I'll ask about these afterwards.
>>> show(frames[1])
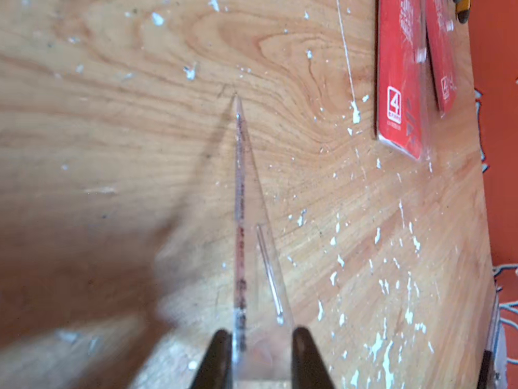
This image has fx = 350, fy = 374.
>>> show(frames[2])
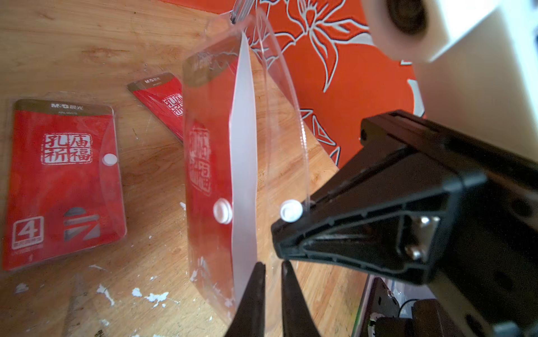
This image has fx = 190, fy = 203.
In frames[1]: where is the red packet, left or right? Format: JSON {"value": "right"}
